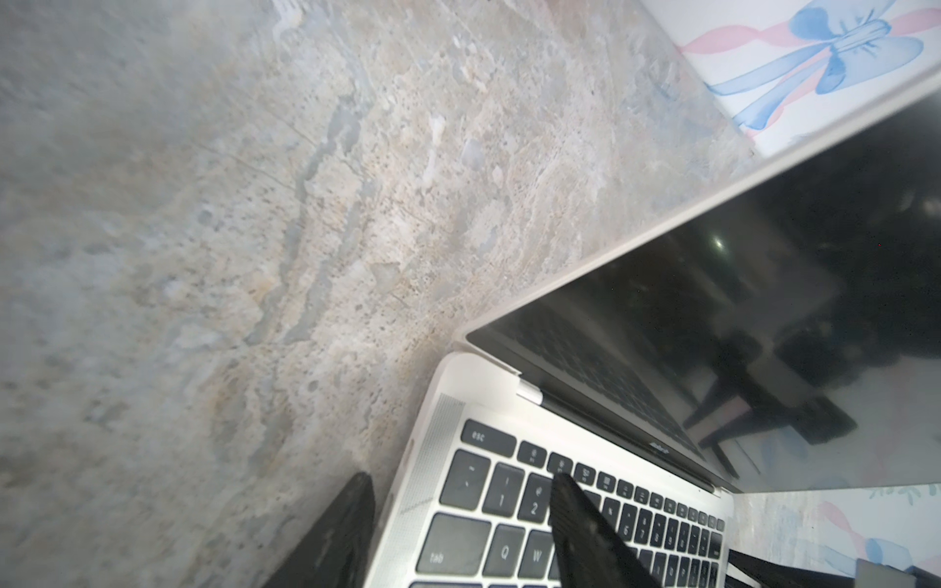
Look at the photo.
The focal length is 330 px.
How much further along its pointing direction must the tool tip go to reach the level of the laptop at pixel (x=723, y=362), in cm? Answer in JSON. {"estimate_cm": 2.1}
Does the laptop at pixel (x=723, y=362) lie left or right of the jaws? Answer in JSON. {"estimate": "right"}
